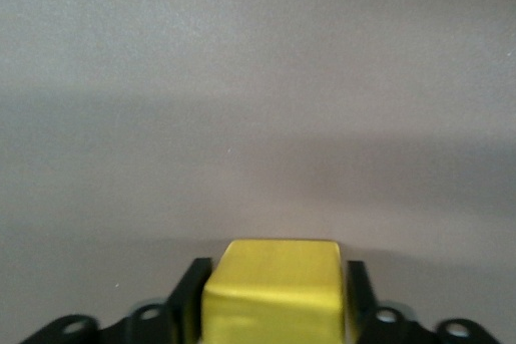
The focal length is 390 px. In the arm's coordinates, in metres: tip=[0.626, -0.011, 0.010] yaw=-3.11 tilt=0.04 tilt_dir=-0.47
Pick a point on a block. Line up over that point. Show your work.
Block: at (273, 304)
Spot straight below the gripper: (281, 281)
Gap right in the picture ≈ 0.000 m
Gap up in the picture ≈ 0.006 m, after correcting for the viewing angle (in raw pixels, the point is below the landing spot)
Picture right, in the arm's axes = (cos(yaw), sin(yaw)) = (cos(-3.11), sin(-3.11)) = (-1.000, -0.032)
Picture up, in the arm's axes = (-sin(yaw), cos(yaw)) = (0.032, -1.000)
Move = gap right · picture right + gap up · picture up = 0.000 · (-1.000, -0.032) + 0.006 · (0.032, -1.000) = (0.000, -0.006) m
Target = tip + move = (0.626, -0.011) + (0.000, -0.006) = (0.626, -0.017) m
Length of the move = √(0.000² + (-0.006)²) = 0.006 m
Lined up before moving (within 0.02 m)? 0.006 < 0.02, so yes
